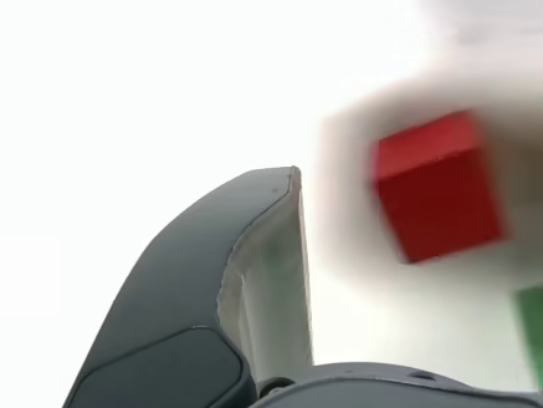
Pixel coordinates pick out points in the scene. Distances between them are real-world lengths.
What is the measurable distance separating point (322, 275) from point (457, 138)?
0.11 metres

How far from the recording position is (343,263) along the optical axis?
0.24 metres

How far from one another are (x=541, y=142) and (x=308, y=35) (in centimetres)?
10.3

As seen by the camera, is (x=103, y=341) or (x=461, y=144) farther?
(x=461, y=144)

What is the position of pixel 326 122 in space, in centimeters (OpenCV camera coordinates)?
(2.4, -3.5, 21.0)

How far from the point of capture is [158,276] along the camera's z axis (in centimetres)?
8.6

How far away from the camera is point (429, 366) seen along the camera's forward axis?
262mm

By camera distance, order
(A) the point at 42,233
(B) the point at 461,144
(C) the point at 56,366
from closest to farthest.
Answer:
(B) the point at 461,144 < (A) the point at 42,233 < (C) the point at 56,366

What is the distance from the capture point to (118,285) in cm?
29.0

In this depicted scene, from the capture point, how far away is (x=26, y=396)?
37.5 cm

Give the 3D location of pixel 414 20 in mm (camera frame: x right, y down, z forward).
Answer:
(54, -69, 182)

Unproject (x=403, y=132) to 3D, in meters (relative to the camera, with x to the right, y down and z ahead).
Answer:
(0.055, -0.030, 0.201)

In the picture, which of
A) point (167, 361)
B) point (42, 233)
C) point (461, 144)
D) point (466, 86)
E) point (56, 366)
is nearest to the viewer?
point (167, 361)

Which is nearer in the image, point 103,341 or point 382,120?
point 103,341

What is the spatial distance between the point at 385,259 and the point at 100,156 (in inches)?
5.96

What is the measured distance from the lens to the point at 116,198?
0.849 feet

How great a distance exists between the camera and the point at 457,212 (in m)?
0.17

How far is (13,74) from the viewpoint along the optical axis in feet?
0.78

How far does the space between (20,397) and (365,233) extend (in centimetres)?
31.2

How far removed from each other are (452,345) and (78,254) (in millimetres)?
216

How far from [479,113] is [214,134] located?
0.12 m

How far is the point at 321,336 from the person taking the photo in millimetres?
270

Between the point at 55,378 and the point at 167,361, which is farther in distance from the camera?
the point at 55,378
